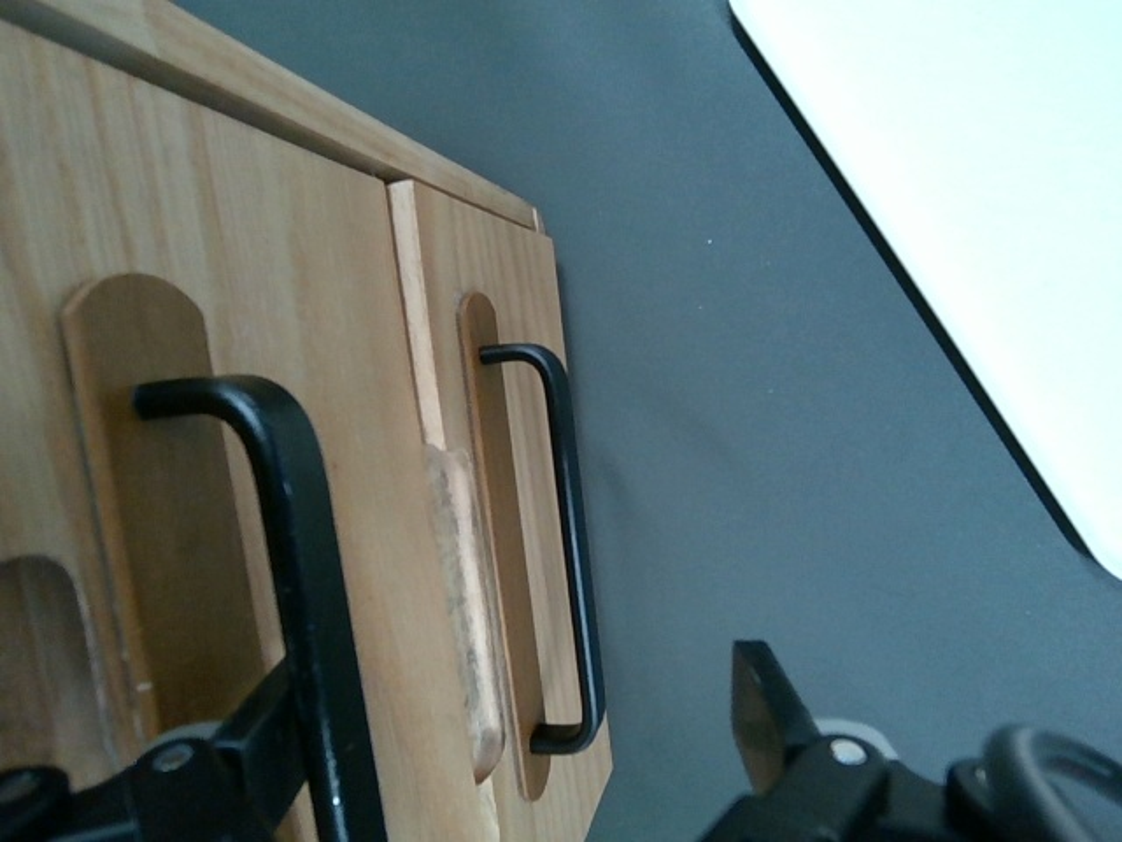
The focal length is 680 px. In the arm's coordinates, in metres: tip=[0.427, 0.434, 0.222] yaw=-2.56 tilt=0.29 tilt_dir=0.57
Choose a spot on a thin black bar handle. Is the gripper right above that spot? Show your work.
Thin black bar handle: pixel (551, 737)
Going straight down, the gripper lands at: (677, 463)
Offset right in the picture ≈ -0.033 m
Offset up in the picture ≈ -0.092 m
Picture right, in the arm's axes = (cos(yaw), sin(yaw)) = (cos(-2.56), sin(-2.56)) = (-0.836, -0.549)
Picture up, in the arm's axes = (-sin(yaw), cos(yaw)) = (0.549, -0.836)
Move = offset right × picture right + offset up × picture up = -0.033 × (-0.836, -0.549) + (-0.092) × (0.549, -0.836) = (-0.023, 0.095) m
Goal = tip + move = (0.427, 0.434) + (-0.023, 0.095) = (0.404, 0.529) m
Length of the move = √((-0.023)² + 0.095²) = 0.098 m
Lined up (within 0.02 m)? 0.098 ≥ 0.02, so no
